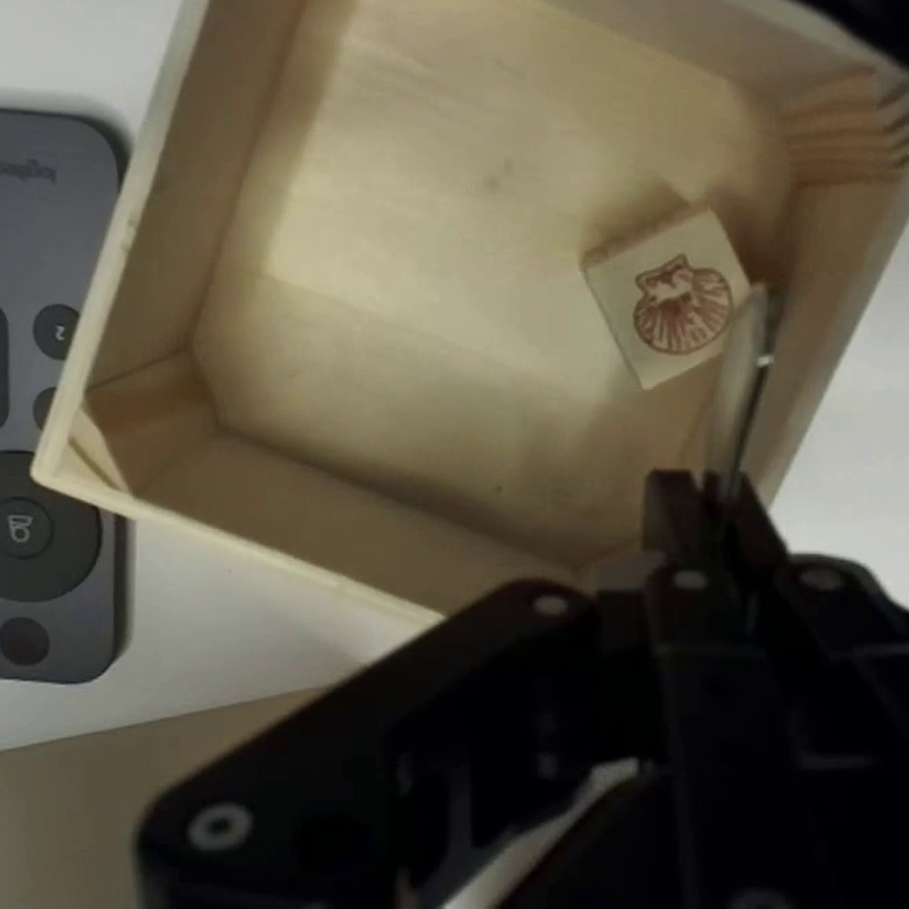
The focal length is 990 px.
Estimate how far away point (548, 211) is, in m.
0.231
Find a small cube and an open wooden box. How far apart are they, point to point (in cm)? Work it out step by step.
Small cube: pixel (674, 307), depth ≈ 20.9 cm
Open wooden box: pixel (250, 539), depth ≈ 19.7 cm
Gap across the image ≈ 9.8 cm
Depth gap = 20.9 - 19.7 = 1.2 cm
Distance = √(gap across the image² + depth gap²) = √(9.8² + 1.2²) = 9.9 cm
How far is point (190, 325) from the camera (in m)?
0.232
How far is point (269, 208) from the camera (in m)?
0.231
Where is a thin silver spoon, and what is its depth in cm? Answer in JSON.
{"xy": [741, 397], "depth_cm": 15.7}
